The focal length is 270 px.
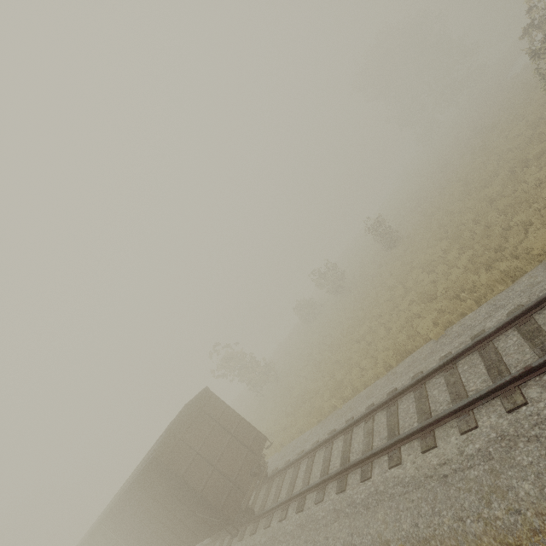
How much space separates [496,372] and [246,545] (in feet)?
35.5

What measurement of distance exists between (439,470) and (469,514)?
921 millimetres

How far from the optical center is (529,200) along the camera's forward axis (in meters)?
10.1

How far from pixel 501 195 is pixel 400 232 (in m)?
10.7

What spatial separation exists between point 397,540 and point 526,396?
12.9 feet

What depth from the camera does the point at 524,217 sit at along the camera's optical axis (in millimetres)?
9672

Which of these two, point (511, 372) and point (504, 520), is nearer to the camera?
point (504, 520)

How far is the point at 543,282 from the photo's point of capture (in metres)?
6.64

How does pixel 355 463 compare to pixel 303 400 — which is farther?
pixel 303 400

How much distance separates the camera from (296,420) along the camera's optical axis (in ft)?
49.3

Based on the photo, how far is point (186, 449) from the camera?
10.4 metres

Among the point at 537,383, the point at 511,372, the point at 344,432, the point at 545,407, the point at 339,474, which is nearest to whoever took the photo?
the point at 545,407

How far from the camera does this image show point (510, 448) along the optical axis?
4906mm

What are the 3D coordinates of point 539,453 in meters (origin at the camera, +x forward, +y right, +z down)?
(4.51, 4.41, 2.98)

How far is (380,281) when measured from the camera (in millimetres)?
18906

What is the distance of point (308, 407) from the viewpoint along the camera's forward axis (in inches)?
599

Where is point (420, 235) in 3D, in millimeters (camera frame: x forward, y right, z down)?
(18438, 9939, -2506)

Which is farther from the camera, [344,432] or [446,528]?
[344,432]

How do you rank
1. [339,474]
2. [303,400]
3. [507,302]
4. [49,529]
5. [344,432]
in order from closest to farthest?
[507,302], [339,474], [344,432], [303,400], [49,529]
